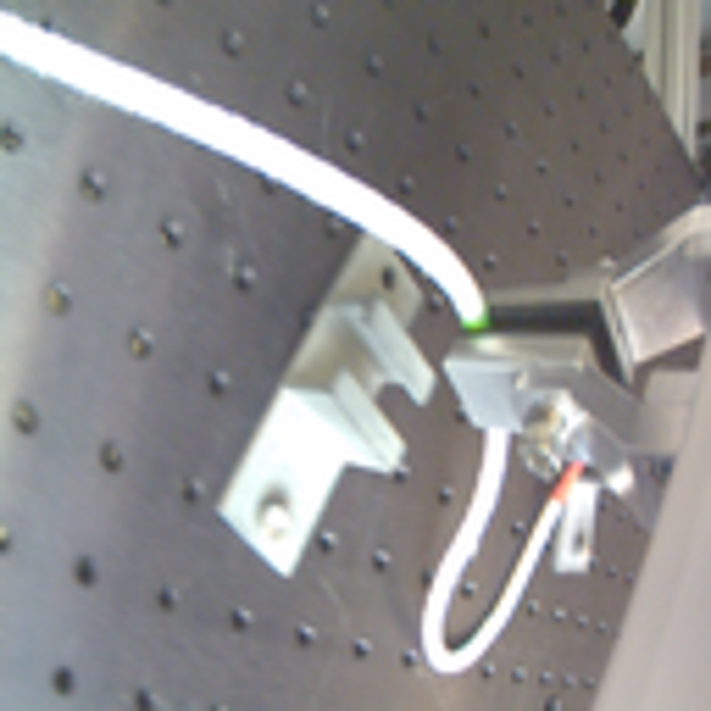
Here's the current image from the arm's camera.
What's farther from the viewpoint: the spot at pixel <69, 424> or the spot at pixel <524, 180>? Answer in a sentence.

Looking at the spot at pixel <69, 424> and the spot at pixel <524, 180>, the one further back is the spot at pixel <524, 180>.

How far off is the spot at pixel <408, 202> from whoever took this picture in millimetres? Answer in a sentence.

The spot at pixel <408, 202> is at a depth of 217 mm.

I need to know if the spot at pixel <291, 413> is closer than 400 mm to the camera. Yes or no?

yes

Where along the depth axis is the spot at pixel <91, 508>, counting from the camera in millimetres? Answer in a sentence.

The camera is separated from the spot at pixel <91, 508> by 148 mm.

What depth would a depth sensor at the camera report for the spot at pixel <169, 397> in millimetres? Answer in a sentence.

The distance from the camera to the spot at pixel <169, 397> is 162 mm.

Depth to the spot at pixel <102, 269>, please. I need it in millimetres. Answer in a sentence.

The spot at pixel <102, 269> is at a depth of 151 mm.

